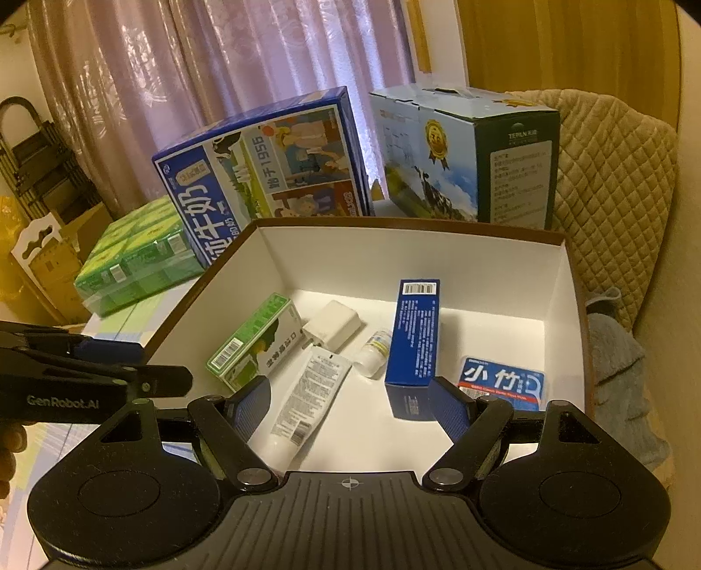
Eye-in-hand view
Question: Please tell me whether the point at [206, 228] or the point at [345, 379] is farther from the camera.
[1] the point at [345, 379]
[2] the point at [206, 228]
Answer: 2

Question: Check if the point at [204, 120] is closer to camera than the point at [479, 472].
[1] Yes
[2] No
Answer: 2

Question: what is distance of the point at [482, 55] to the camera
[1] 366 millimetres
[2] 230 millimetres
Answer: 1

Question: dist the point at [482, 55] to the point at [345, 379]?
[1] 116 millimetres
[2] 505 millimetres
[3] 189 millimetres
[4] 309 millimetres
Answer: 2

